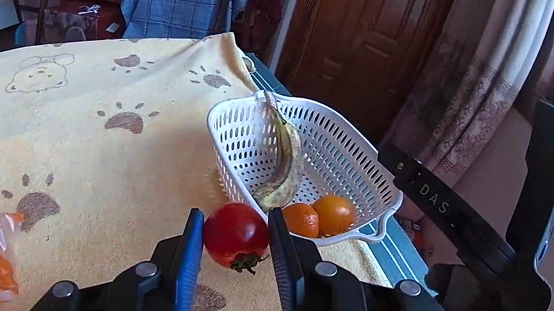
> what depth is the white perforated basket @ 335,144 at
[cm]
30.8 cm
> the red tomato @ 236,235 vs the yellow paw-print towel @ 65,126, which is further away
The yellow paw-print towel
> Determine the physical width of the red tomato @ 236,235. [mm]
30 mm
